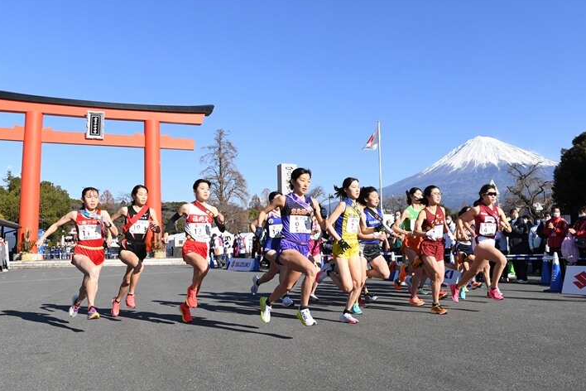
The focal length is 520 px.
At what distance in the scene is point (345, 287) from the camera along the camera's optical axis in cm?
742

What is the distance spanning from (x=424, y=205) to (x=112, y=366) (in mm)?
6283

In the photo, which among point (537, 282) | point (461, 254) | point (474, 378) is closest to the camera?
point (474, 378)

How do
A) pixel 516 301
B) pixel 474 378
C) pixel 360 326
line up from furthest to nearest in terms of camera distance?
pixel 516 301, pixel 360 326, pixel 474 378

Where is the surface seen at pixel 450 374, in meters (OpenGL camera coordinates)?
(1.33, -1.51, -4.37)

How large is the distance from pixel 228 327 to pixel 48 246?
148ft

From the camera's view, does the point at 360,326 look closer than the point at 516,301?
Yes

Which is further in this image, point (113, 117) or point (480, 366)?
point (113, 117)

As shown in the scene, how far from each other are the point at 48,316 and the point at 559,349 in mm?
7789

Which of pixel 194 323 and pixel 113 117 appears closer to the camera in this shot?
pixel 194 323

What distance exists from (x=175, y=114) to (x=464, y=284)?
33.0 metres

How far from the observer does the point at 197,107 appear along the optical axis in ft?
132

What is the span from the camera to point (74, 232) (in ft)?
28.0

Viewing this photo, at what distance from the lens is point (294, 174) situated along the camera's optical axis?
7.31 m

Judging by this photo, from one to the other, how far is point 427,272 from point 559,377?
4456mm

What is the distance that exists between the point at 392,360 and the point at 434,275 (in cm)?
370

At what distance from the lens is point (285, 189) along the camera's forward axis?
16.4 meters

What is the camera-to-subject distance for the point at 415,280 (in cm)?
970

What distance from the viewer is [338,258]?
747cm

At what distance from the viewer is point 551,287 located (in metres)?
11.8

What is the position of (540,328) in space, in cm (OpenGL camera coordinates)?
(312, -168, -653)

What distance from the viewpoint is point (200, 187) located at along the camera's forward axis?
27.1 feet

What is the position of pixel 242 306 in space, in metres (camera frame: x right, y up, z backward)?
(-0.94, -2.08, -9.75)
